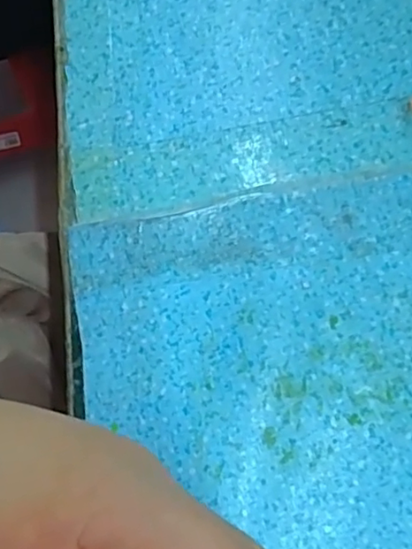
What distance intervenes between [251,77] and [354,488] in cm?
17.3

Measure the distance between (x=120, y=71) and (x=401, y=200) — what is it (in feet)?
0.442

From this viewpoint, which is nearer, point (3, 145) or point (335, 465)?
point (335, 465)

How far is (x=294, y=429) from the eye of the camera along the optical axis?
0.219 m

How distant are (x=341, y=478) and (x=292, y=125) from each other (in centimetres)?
14.3

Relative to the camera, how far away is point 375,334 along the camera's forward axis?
23.2cm

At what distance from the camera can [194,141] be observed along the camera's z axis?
0.259m

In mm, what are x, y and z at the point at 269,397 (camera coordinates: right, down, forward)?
(23, 44, 222)

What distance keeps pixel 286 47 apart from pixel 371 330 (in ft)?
0.438

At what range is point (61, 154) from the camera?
10.10 inches

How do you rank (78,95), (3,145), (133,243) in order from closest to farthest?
(133,243)
(78,95)
(3,145)

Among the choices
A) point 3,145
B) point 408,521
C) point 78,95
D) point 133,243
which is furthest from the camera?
point 3,145

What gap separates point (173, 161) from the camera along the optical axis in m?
0.256

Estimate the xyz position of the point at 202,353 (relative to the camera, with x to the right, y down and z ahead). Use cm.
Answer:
(-0.1, 2.9, 22.9)

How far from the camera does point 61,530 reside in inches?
4.46

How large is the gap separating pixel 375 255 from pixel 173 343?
8.6 cm

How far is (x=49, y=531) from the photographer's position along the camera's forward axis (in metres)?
0.113

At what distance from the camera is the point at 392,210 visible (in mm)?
247

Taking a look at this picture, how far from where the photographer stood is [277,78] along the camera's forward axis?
269 mm

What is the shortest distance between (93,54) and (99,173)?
0.202 feet

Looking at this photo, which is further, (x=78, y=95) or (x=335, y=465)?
(x=78, y=95)

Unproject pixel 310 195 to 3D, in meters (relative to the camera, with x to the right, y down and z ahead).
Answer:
(0.042, -0.032, 0.248)

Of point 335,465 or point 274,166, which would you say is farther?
point 274,166
